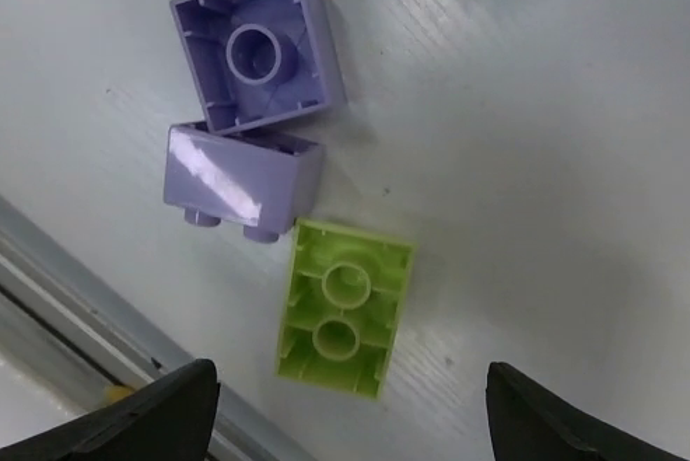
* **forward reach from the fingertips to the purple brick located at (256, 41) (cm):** 4.7
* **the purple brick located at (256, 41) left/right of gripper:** left
